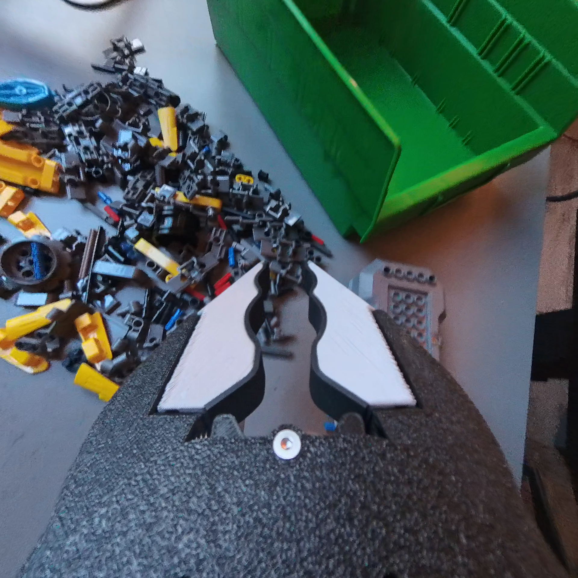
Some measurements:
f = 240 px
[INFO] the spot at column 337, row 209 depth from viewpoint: 19 cm
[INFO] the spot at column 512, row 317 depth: 21 cm
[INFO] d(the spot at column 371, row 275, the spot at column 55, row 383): 22 cm
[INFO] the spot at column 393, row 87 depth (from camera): 27 cm
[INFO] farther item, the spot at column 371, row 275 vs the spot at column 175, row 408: the spot at column 371, row 275
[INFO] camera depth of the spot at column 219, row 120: 23 cm
